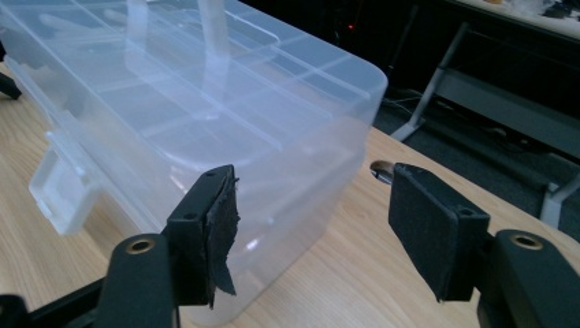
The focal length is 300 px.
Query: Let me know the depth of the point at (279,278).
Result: Roughly 0.278 m from the viewpoint.
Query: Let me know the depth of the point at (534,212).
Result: Roughly 1.346 m from the viewpoint.
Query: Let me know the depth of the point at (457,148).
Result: Roughly 1.639 m from the viewpoint.
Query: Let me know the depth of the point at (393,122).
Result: Roughly 1.724 m from the viewpoint.
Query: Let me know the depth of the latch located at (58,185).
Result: Roughly 0.238 m from the viewpoint.
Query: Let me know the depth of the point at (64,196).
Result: Roughly 0.232 m from the viewpoint.
